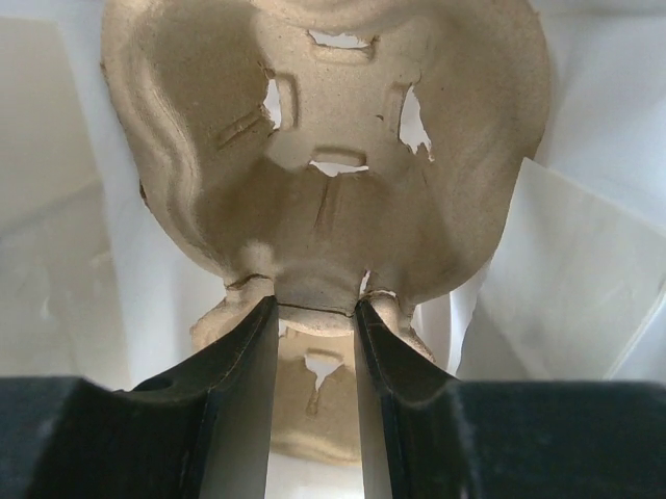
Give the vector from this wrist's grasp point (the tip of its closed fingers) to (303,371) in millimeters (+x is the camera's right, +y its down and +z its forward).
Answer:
(-8, 34, 36)

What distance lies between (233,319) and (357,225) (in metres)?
0.060

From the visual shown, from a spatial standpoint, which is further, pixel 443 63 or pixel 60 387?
pixel 443 63

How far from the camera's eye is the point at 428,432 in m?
0.045

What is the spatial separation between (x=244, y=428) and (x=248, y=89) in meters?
0.099

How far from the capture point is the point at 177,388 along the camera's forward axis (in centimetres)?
6.9

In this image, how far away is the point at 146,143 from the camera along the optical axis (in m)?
0.113

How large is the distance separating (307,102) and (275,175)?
2.8 cm

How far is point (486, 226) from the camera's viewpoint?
0.119 m

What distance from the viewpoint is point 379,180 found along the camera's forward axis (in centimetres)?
14.7

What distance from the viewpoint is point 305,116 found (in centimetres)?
14.0

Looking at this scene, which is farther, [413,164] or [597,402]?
[413,164]

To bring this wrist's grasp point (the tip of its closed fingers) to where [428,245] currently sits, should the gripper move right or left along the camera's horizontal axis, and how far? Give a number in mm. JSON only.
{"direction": "right", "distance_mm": 37}

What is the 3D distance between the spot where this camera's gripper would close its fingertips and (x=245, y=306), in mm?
28

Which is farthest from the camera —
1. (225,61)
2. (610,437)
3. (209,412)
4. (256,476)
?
(225,61)

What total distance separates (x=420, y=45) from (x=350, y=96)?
30mm

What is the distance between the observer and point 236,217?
14.3cm

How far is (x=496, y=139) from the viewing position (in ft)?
0.345

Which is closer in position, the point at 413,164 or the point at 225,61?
the point at 225,61

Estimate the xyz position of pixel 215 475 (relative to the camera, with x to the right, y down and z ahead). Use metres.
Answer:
(-0.020, 0.037, 0.067)

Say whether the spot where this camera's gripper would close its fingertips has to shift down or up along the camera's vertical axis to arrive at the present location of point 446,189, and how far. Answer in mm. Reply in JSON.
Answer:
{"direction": "up", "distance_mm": 38}

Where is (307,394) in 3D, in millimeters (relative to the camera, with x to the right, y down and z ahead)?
(-13, 63, 181)

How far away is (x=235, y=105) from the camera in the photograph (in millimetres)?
126

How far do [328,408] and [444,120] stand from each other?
0.128 metres

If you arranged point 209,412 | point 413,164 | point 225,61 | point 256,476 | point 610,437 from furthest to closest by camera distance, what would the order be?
point 413,164, point 225,61, point 256,476, point 209,412, point 610,437

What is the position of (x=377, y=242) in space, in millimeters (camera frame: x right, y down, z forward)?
(14, -4, 141)

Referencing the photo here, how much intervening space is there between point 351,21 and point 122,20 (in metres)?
0.055
